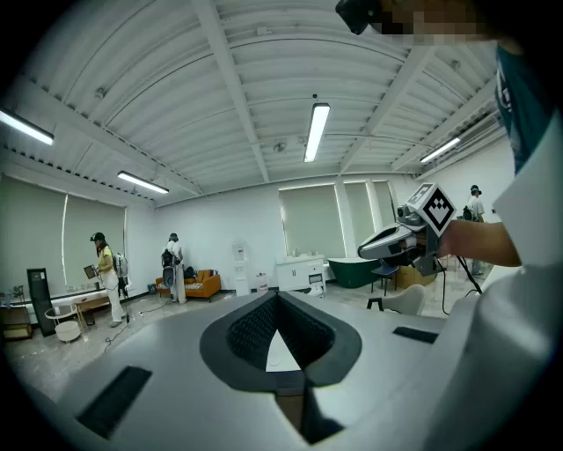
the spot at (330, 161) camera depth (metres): 3.24
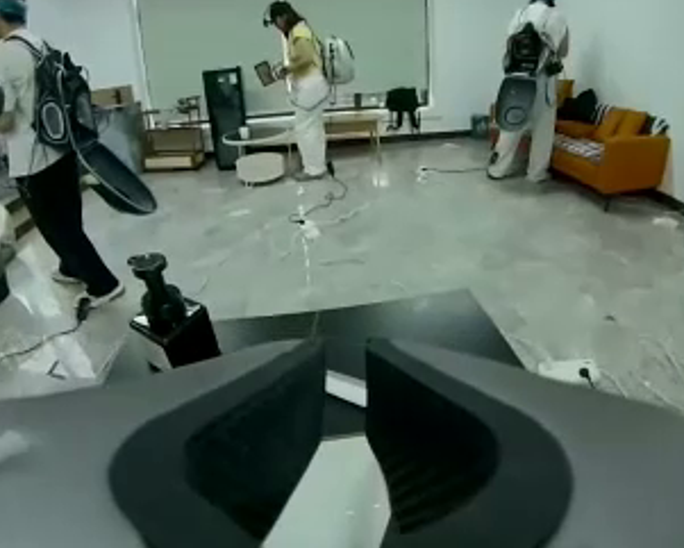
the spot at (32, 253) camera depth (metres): 2.30
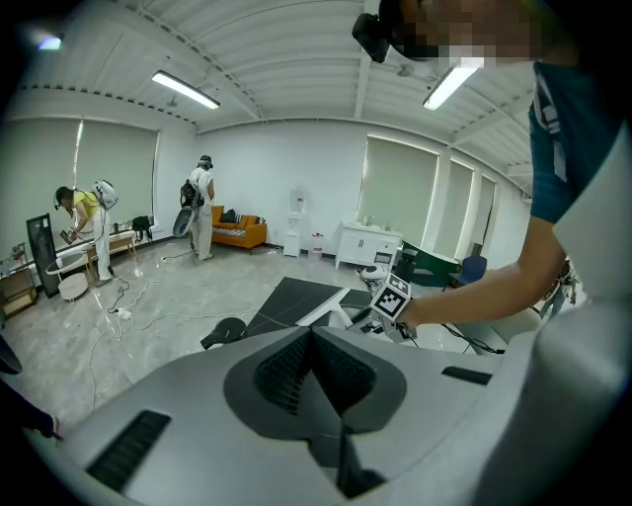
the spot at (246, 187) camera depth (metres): 3.18
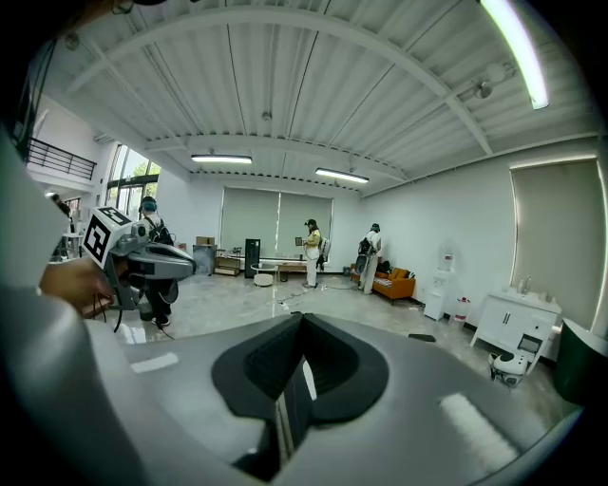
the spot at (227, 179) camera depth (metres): 4.32
